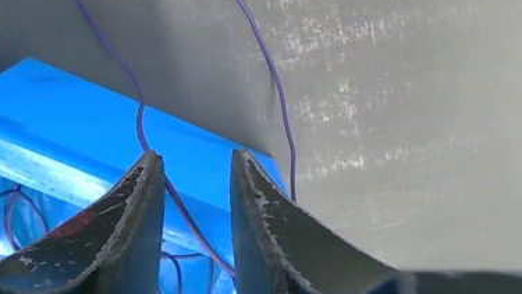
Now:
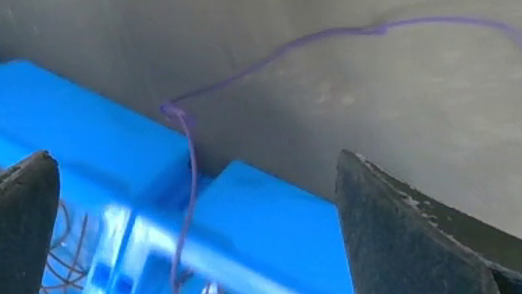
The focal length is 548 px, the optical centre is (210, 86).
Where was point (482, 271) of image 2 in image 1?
on the gripper
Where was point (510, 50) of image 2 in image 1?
out of view
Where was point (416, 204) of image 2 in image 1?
on the gripper
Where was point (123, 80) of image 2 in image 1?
out of view
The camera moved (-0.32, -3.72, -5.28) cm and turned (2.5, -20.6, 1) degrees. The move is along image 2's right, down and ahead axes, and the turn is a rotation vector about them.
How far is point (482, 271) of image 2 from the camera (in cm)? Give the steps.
Same point in image 1: it moves with the camera, so can't triangulate
Depth by eye ≈ 7.3 cm
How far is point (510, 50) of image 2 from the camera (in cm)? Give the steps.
Same point in image 1: out of view, so can't triangulate
Depth by eye ≈ 25.8 cm
